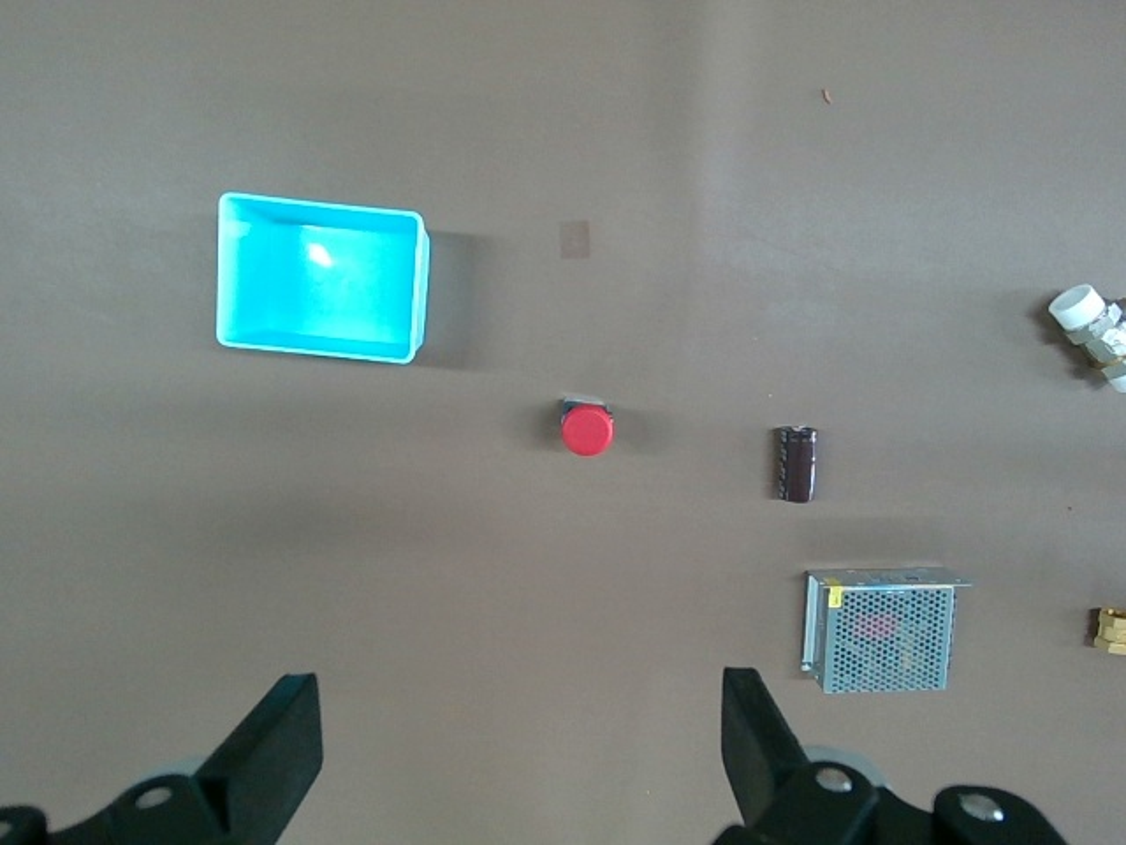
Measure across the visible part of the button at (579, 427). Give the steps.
Real span ~ 4.1 cm
Edge pixels: (560, 427), (614, 427)
Span in pixels = 614 - 560 = 54 px
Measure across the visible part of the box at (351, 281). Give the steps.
Real span ~ 15.6 cm
Edge pixels: (218, 268), (426, 289)
Span in pixels = sqrt((426 - 218)**2 + (289 - 268)**2) = 209 px
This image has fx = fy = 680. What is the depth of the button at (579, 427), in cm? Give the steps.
Depth = focal length * real span / span in pixels = 680 * 4.1 / 54 = 51.6 cm
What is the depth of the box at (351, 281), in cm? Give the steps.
Depth = focal length * real span / span in pixels = 680 * 15.6 / 209 = 50.8 cm
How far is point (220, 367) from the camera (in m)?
0.571
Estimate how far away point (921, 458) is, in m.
0.597
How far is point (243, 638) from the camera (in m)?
0.614
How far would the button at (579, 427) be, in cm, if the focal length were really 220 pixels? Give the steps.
Depth = focal length * real span / span in pixels = 220 * 4.1 / 54 = 16.7 cm
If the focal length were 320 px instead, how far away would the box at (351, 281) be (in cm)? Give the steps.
Depth = focal length * real span / span in pixels = 320 * 15.6 / 209 = 23.9 cm
